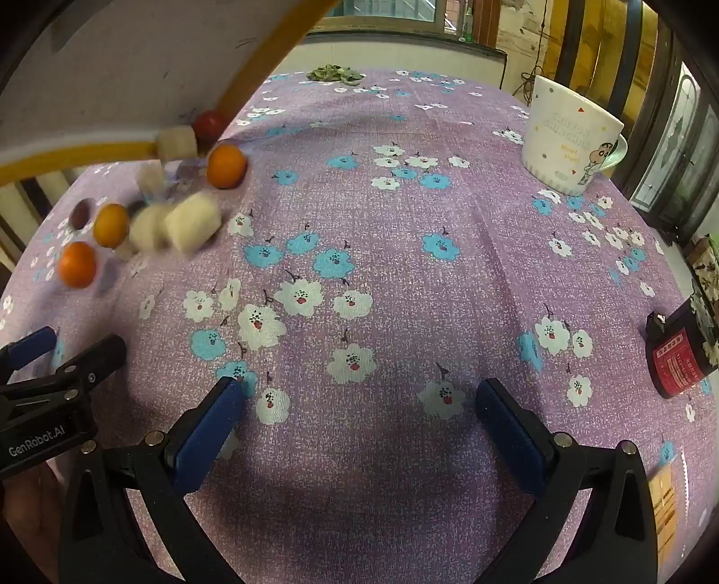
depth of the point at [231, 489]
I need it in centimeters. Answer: Looks like 8.3 centimeters.
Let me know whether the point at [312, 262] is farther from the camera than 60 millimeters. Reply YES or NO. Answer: YES
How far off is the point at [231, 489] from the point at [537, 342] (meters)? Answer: 0.157 meters
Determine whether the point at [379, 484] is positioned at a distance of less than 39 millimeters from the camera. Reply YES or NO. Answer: NO
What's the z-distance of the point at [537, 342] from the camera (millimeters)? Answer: Around 120 millimeters.
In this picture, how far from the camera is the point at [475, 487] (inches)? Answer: 3.3 inches or so.
